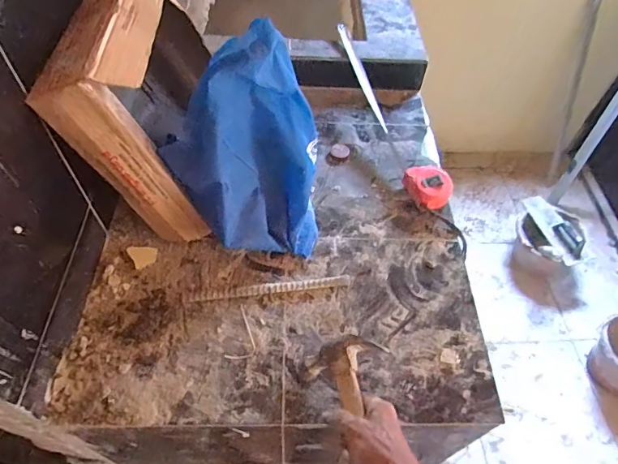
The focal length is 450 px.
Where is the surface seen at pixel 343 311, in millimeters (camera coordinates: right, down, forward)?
(53, 122, 682)

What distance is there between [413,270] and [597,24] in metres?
1.85

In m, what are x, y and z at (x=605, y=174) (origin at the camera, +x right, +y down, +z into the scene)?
(1.254, -0.245, 1.887)

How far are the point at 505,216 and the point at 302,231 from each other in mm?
1364

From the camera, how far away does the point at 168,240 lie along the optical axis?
0.71m

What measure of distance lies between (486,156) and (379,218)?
1575 mm

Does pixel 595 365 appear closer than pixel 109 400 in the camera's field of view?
No

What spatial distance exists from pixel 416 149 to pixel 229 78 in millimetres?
456

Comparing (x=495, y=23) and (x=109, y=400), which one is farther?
(x=495, y=23)

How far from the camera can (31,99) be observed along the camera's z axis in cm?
52.9

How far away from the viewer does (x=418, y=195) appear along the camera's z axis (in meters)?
0.79

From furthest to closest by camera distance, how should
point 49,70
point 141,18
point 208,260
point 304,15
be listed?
point 304,15 > point 208,260 > point 141,18 > point 49,70

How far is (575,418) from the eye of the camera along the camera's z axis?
4.373 feet

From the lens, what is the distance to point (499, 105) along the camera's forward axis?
7.064 ft

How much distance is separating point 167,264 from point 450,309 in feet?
1.49

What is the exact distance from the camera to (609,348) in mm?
1340

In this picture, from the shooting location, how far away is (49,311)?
574mm

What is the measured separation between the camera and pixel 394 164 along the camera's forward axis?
0.88 metres

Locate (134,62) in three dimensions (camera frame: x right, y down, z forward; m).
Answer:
(-0.219, -0.213, 0.559)

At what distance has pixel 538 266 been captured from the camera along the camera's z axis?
1.67 m

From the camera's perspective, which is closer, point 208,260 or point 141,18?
point 141,18

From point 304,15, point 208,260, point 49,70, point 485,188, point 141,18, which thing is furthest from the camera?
point 485,188

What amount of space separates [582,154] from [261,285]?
1569mm
